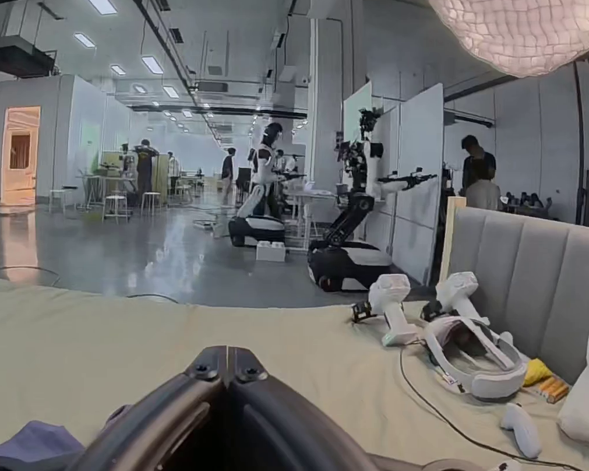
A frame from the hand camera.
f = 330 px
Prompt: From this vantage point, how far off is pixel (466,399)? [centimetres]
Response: ~59.1 cm.

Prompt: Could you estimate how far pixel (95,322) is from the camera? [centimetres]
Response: ~74.5 cm.

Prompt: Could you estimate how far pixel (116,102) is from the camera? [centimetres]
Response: ~637.0 cm.

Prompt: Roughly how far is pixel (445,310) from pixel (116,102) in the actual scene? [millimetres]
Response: ~7746 mm.

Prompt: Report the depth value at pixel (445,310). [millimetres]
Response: ~960 mm.

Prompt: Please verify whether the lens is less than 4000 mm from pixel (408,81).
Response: No.

